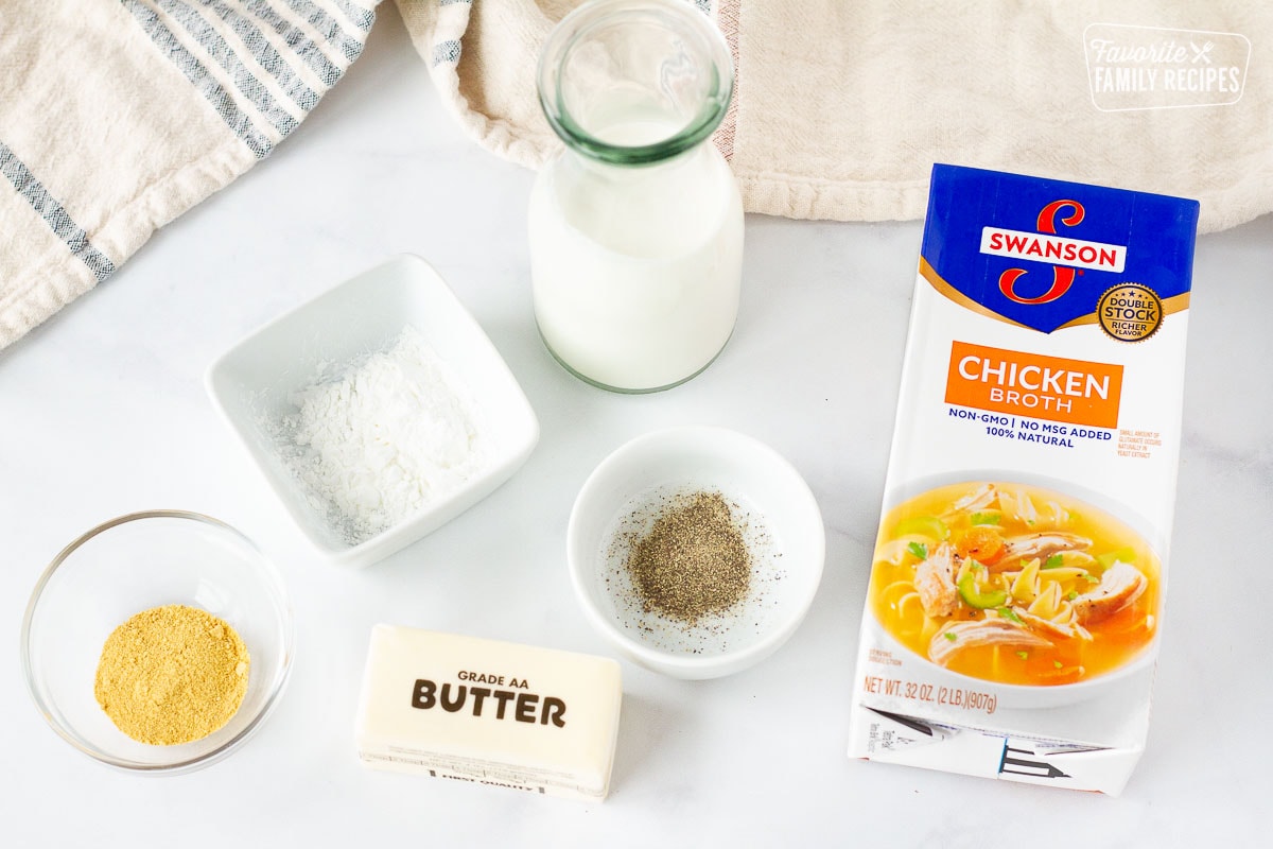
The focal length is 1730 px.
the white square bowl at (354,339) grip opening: 0.105 meters
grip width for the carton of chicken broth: 0.093 meters
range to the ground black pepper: 0.581 meters
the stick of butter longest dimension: 0.080 meters
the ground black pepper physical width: 0.043 meters
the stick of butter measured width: 0.045 meters
